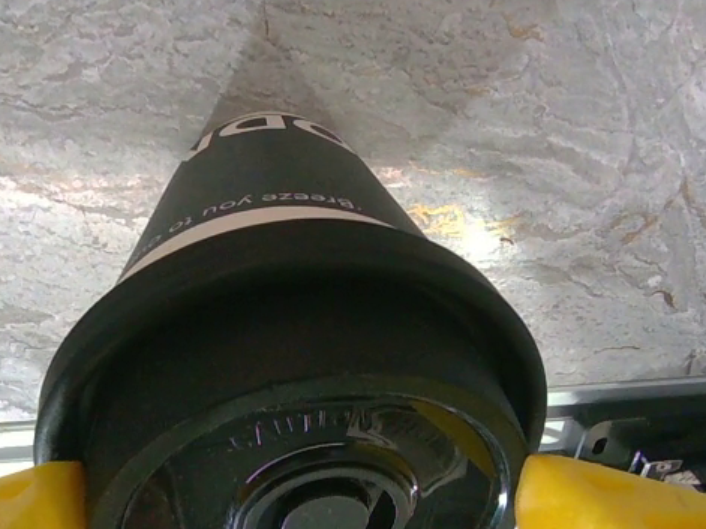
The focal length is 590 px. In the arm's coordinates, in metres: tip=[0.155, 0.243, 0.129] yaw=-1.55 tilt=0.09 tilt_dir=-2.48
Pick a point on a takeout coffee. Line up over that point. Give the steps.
Takeout coffee: pixel (269, 228)
Where the gripper would land: (306, 487)
Offset right in the image ≈ -0.003 m
Offset up in the image ≈ 0.040 m
Image right, in the arm's axes = (cos(yaw), sin(yaw)) = (cos(-1.55), sin(-1.55)) = (0.021, -1.000)
Image up, in the arm's axes = (-sin(yaw), cos(yaw)) = (1.000, 0.021)
Move = offset right × image right + offset up × image up = -0.003 × (0.021, -1.000) + 0.040 × (1.000, 0.021) = (0.040, 0.004) m
Goal = tip + move = (0.155, 0.243) + (0.040, 0.004) = (0.195, 0.247) m
Distance to move = √(0.040² + 0.004²) = 0.040 m
Lined up already (within 0.02 m)? 0.040 ≥ 0.02, so no
